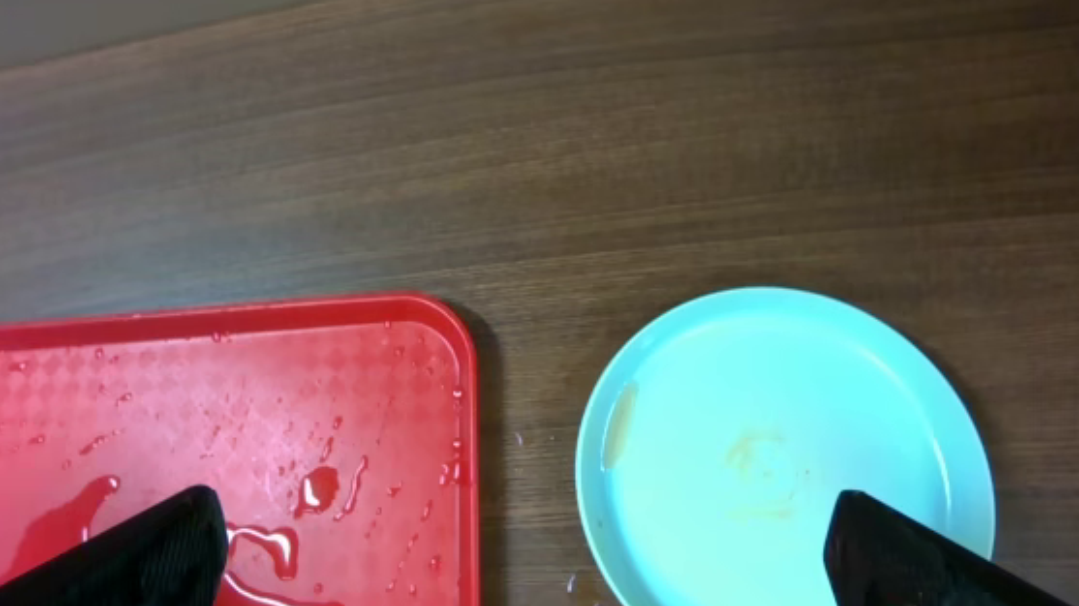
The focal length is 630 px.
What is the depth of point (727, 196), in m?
0.369
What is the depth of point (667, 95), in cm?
39.6
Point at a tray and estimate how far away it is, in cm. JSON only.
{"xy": [202, 448], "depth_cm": 37.3}
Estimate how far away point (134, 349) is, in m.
0.400
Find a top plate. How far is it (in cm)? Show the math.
Pixel: (785, 455)
Edge pixels: (576, 462), (986, 462)
Size in pixels = 986 - 576 = 410 px
True size ≈ 19.5 cm
Distance from the camera = focal length × true size / size in pixels = 630 × 19.5 / 410 = 30.0 cm
